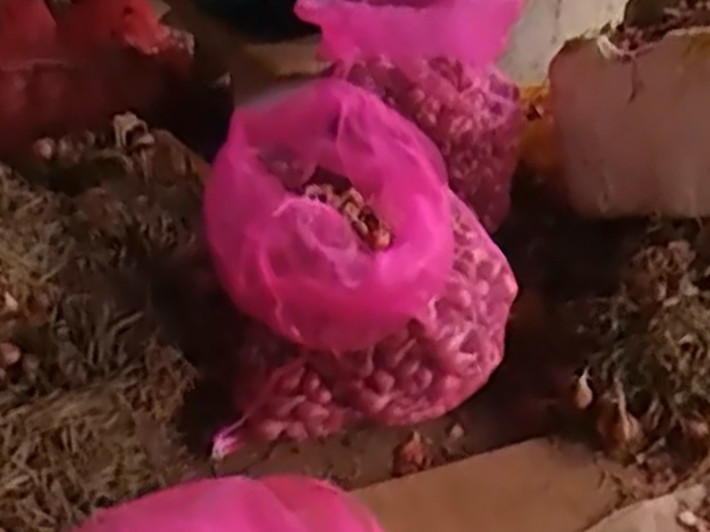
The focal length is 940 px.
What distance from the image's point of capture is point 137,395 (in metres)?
1.123

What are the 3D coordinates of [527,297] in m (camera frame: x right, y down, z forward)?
(0.251, 0.045, 1.366)

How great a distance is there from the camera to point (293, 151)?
47.68 inches

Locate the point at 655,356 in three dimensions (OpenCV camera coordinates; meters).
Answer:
(0.359, 0.109, 1.127)

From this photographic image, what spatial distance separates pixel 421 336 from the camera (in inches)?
41.98

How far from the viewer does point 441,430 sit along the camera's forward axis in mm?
1172

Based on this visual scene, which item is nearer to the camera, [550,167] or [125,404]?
[125,404]

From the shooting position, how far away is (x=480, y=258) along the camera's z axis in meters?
1.148

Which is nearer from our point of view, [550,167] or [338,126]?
[338,126]

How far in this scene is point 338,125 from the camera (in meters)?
1.148

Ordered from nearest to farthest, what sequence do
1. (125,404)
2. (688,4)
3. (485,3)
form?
(125,404)
(485,3)
(688,4)

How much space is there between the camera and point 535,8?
71.07 inches

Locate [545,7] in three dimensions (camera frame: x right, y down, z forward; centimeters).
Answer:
(36.7, -50.0, 181.4)

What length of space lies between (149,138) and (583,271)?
68.4 cm

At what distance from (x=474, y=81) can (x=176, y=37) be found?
736 millimetres

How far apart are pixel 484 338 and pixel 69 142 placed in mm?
693

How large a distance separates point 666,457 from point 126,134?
88.3cm

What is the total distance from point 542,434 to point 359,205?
1.205ft

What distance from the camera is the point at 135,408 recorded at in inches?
44.17

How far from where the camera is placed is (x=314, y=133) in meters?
1.206

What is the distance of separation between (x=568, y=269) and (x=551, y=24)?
2.123ft

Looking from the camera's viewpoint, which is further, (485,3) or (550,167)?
(550,167)

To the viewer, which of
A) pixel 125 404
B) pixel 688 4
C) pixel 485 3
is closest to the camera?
pixel 125 404
